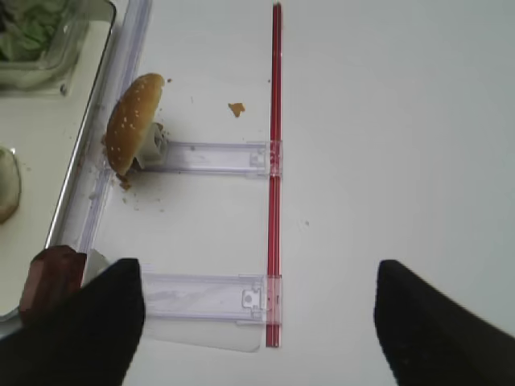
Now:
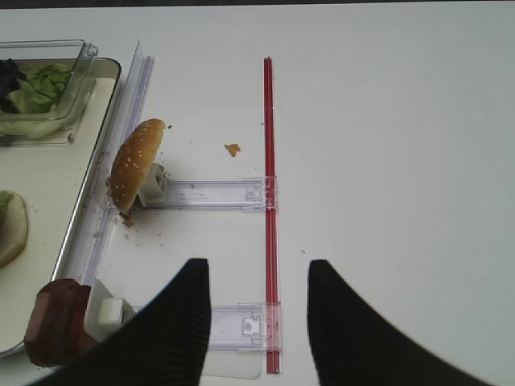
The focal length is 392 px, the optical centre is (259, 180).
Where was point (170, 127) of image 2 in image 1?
[169, 81]
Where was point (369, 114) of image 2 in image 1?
[386, 75]
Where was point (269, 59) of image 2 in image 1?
[278, 5]
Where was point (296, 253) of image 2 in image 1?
[299, 224]
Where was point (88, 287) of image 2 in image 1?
[84, 255]
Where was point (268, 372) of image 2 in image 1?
[267, 346]
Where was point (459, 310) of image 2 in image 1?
[465, 290]
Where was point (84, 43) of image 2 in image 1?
out of view
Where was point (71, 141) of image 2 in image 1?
[63, 93]
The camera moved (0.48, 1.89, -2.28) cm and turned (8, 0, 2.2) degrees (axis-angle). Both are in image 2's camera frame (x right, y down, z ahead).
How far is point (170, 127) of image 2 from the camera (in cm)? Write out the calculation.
Same point in image 1: (169, 81)
Lens distortion: small
Corrected for the turn = (169, 81) rotated by (-8, 0, -2.2) degrees = (169, 141)
Shift in y = 141 − 127 = 14 px
Pixels from centre = 141 − 180 = -39 px
Depth = (focal length × move down − pixels from centre × move ahead) / shift = (392 × 1.89 − (-39) × (-2.28)) / 14 = (740.88 − 88.92) / 14 = 651.96 / 14 = 46.6 cm
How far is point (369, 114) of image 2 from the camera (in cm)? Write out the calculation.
Same point in image 1: (386, 75)
Lens distortion: small
Corrected for the turn = (386, 75) rotated by (-8, 0, -2.2) degrees = (380, 127)
Shift in y = 127 − 114 = 13 px
Pixels from centre = 127 − 180 = -53 px
Depth = (focal length × move down − pixels from centre × move ahead) / shift = (392 × 1.89 − (-53) × (-2.28)) / 13 = (740.88 − 120.84) / 13 = 620.04 / 13 = 47.7 cm
